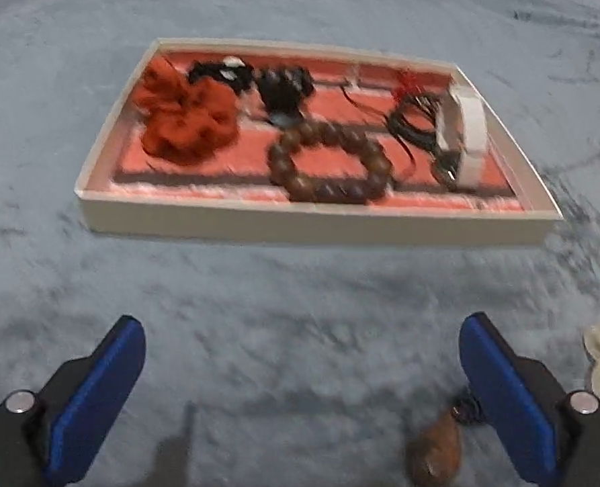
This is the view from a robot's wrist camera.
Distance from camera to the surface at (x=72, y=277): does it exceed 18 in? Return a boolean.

false

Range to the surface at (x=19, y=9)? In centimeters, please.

about 51.2 cm

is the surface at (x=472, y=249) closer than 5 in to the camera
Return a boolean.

false

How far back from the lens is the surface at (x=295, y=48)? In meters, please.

about 0.393 m

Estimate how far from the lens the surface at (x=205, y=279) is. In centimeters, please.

about 23.3 cm

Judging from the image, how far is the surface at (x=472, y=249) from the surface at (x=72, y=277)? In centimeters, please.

about 26.0 cm

